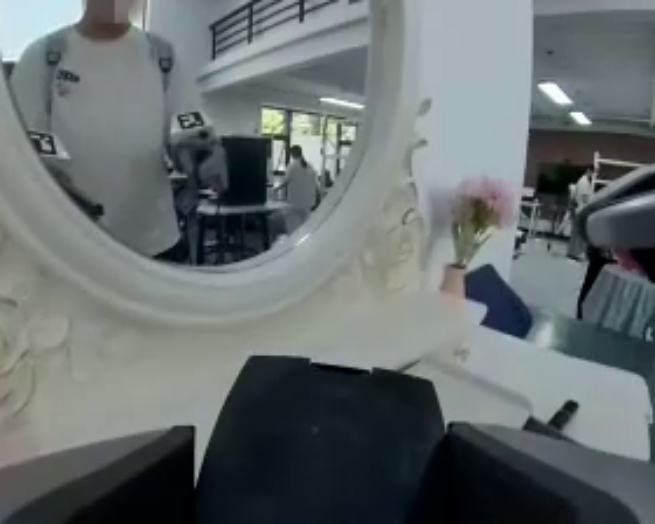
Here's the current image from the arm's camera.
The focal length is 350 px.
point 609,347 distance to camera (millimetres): 2156
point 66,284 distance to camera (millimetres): 239
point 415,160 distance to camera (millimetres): 536
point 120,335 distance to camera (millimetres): 281
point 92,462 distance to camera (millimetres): 74
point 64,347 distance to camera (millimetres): 248
